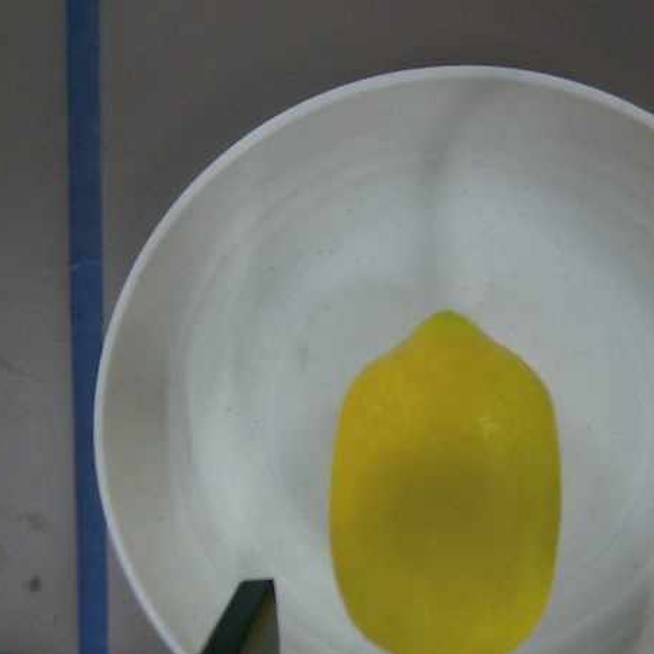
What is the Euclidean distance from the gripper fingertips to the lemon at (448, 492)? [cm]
3.1 centimeters.

